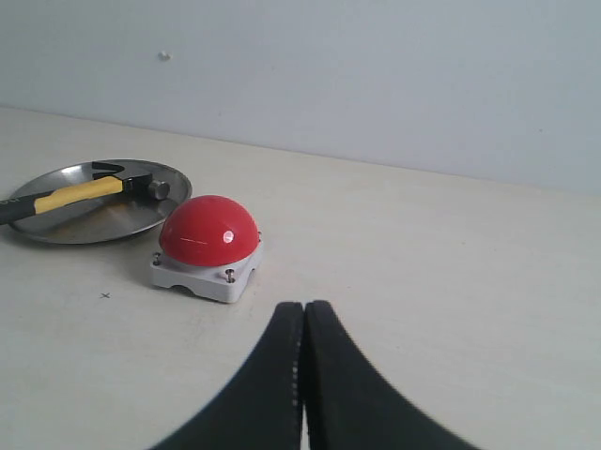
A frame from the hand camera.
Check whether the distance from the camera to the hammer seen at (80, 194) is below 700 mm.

yes

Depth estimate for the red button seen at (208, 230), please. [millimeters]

I'd say 392 mm.

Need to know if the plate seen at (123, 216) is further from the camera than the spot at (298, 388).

yes

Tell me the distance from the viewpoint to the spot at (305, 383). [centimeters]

It's roughly 10.0 cm from the lens.

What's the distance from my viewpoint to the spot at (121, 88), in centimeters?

It's roughly 77.7 cm from the lens.

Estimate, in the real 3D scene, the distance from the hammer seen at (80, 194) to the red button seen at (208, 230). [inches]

About 8.2 in, straight-line.

